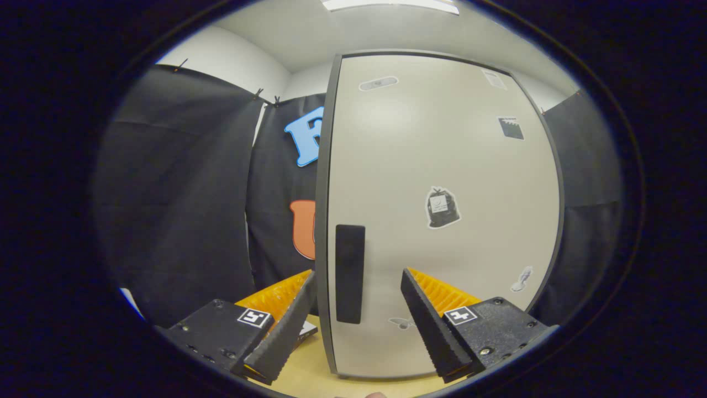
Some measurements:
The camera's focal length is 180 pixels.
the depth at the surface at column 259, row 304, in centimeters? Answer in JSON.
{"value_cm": 8.0}

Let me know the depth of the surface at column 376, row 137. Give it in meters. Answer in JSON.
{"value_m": 0.205}

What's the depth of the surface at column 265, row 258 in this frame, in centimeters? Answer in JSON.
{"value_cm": 85.5}

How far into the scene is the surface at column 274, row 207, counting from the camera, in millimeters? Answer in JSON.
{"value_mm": 866}

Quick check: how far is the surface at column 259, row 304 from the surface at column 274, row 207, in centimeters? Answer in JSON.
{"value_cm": 86.9}

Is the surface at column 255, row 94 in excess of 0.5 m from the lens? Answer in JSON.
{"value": true}

